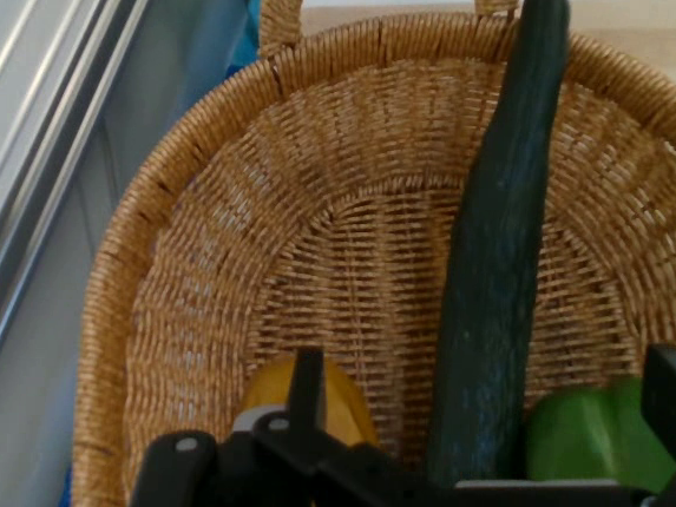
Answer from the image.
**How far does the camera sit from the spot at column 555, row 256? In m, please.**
0.325 meters, roughly.

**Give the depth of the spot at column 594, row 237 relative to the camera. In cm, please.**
I'd say 32.2 centimeters.

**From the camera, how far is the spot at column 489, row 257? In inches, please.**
Estimated at 10.3 inches.

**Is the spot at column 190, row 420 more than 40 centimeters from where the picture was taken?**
No

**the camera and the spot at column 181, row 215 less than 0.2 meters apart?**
No

